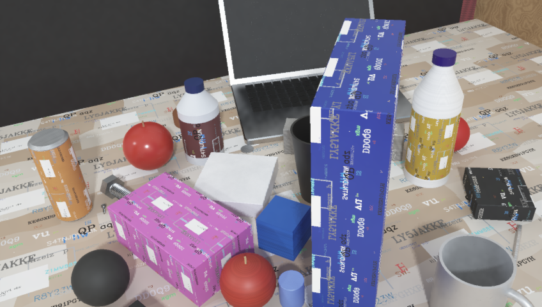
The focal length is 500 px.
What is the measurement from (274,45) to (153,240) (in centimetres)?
56.3

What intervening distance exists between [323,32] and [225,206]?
0.495 metres

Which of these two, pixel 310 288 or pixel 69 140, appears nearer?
pixel 310 288

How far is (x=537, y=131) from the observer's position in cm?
85.9

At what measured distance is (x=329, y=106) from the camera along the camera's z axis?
37.1 cm

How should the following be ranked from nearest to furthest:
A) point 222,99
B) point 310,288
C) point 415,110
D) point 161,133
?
point 310,288
point 415,110
point 161,133
point 222,99

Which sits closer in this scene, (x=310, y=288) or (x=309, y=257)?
(x=310, y=288)

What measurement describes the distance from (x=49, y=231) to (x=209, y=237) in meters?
0.273

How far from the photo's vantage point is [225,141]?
0.886m

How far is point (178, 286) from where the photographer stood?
2.021ft

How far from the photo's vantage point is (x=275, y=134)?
0.874m

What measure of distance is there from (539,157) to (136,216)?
2.046 feet

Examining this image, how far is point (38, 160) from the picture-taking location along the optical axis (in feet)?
2.196

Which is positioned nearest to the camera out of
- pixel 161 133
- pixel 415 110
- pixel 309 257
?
pixel 309 257

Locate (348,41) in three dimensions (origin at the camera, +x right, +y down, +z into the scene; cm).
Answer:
(7.2, -10.4, 46.5)

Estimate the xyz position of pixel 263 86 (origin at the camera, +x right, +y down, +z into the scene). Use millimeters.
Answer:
(-15, -137, 1023)

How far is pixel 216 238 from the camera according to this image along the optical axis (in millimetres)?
601

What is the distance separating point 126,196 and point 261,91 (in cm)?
41.4

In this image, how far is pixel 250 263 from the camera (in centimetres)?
57.1

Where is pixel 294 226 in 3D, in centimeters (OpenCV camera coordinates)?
(2.9, 9.1, 62.7)

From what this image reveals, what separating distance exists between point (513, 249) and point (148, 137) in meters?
0.541

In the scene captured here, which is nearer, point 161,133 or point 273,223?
point 273,223

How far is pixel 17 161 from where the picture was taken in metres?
0.871
